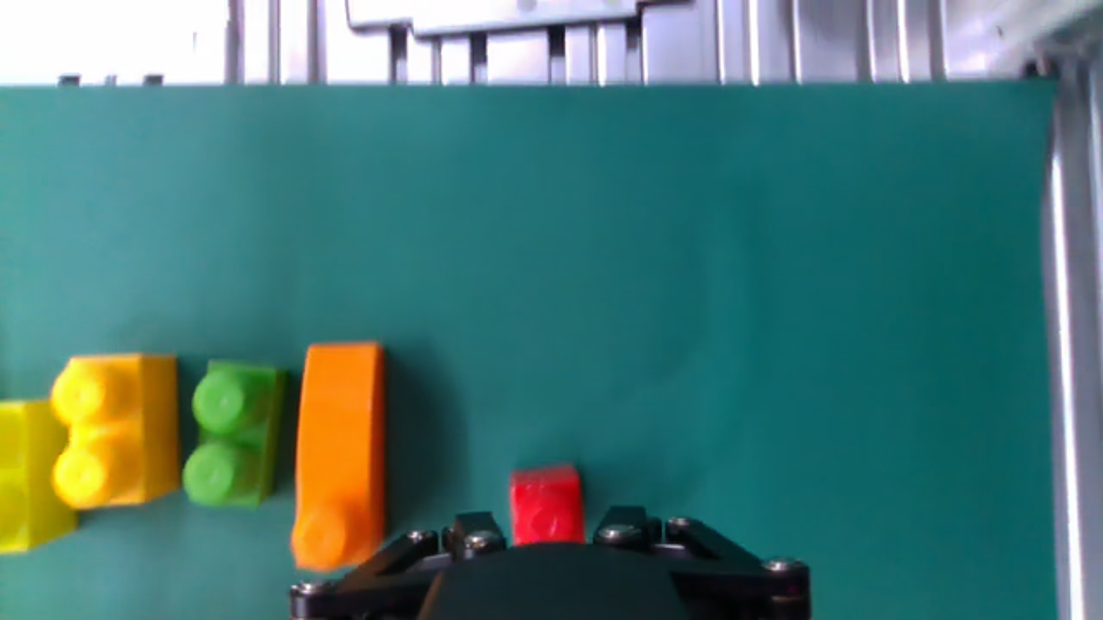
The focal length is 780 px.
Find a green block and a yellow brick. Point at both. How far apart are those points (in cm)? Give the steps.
Green block: pixel (238, 393), depth ≈ 34.0 cm
Yellow brick: pixel (116, 471), depth ≈ 32.4 cm
Gap in the image plane ≈ 5.4 cm
Depth gap = 34.0 − 32.4 = 1.6 cm
Total distance = √(gap in the image plane² + depth gap²) = √(5.4² + 1.6²) = 5.6 cm
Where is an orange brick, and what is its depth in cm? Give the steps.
Position in the image: (338, 462)
Opposite edges: (337, 345), (337, 567)
Size in pixels = 567 − 345 = 222 px
True size ≈ 9.8 cm
Distance = focal length × true size / size in pixels = 780 × 9.8 / 222 = 34.4 cm
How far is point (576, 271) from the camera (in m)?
0.391
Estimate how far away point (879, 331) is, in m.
0.399
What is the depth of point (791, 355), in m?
0.396
